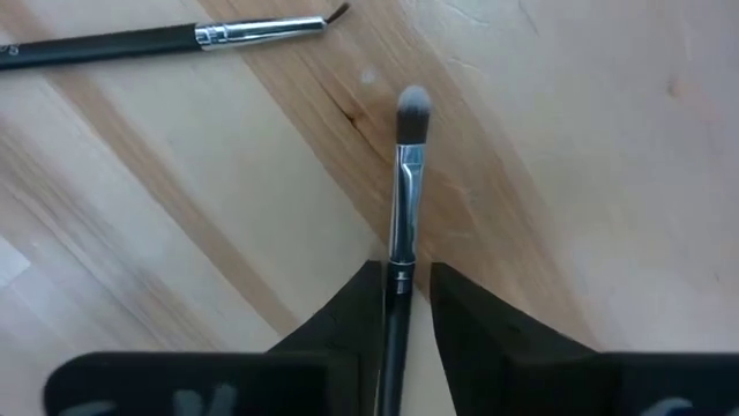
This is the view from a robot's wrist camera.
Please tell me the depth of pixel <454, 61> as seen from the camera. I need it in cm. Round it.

8 cm.

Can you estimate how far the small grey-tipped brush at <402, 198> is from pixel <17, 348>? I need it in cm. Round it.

10 cm.

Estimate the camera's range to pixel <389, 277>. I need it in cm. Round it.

9 cm.

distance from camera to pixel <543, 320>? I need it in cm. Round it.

10 cm.

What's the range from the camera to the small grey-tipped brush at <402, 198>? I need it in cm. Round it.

8 cm.

